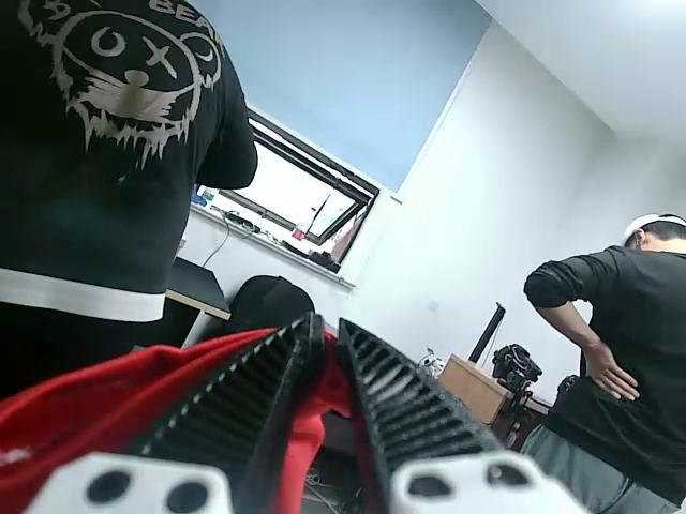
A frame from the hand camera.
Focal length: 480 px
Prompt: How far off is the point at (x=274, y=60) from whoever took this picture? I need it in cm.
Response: About 184.9 cm from the camera.

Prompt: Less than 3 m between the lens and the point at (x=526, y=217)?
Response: yes

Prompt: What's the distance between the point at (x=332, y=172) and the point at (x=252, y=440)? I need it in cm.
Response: Around 194.7 cm, point to point.

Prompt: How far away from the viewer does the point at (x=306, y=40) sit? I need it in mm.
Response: It's roughly 1862 mm from the lens.

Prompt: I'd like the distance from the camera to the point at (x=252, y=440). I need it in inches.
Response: It's about 3.4 in away.

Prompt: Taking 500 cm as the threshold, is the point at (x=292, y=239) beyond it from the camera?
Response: no

